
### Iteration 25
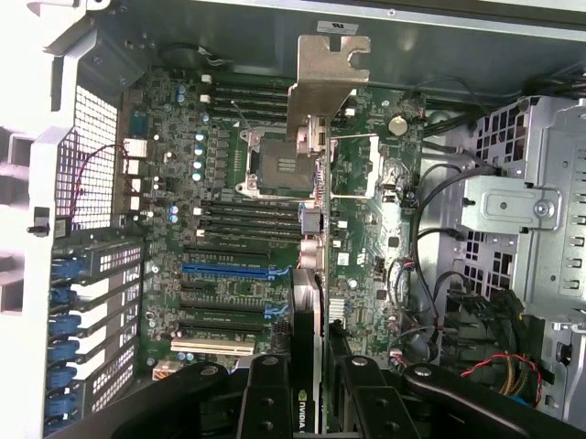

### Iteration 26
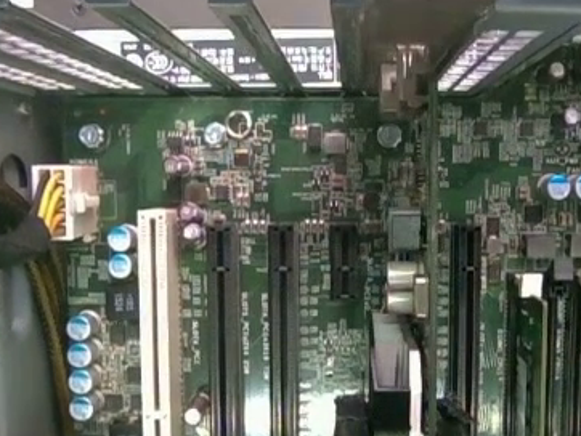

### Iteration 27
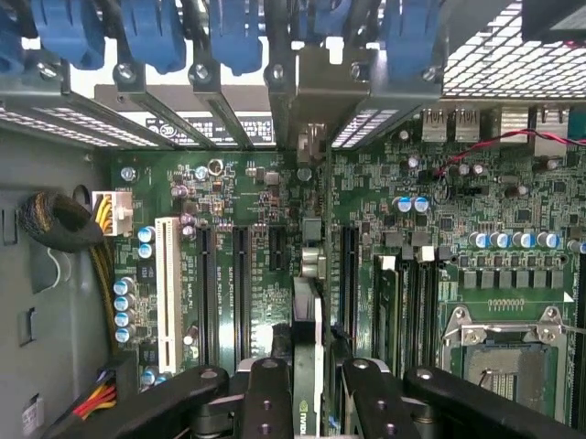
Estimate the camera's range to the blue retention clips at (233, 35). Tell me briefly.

Estimated at 8.4 centimeters.

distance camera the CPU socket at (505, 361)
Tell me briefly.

21.4 centimeters, roughly.

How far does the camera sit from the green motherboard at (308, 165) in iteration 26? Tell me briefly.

Close to 21.5 centimeters.

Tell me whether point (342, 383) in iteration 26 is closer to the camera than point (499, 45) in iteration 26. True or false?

False.

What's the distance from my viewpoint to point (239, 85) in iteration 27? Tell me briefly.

It's about 9.8 centimeters away.

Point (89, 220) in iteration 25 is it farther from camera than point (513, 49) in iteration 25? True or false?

True.

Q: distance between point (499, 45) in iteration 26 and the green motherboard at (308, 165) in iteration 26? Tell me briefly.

Approximately 9.6 centimeters.

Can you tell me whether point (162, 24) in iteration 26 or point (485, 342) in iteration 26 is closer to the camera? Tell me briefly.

Point (162, 24) in iteration 26 is the nearer one.

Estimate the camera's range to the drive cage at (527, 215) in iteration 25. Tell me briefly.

About 31.0 centimeters.

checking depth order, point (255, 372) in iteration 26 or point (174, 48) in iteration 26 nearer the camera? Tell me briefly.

Going with point (174, 48) in iteration 26.

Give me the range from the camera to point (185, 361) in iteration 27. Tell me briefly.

I'd estimate 20.9 centimeters.

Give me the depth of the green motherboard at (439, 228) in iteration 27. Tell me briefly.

About 20.9 centimeters.

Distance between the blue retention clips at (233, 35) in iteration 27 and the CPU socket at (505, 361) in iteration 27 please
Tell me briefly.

Just about 23.0 centimeters.

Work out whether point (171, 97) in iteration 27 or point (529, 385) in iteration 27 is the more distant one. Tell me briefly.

It's point (529, 385) in iteration 27.

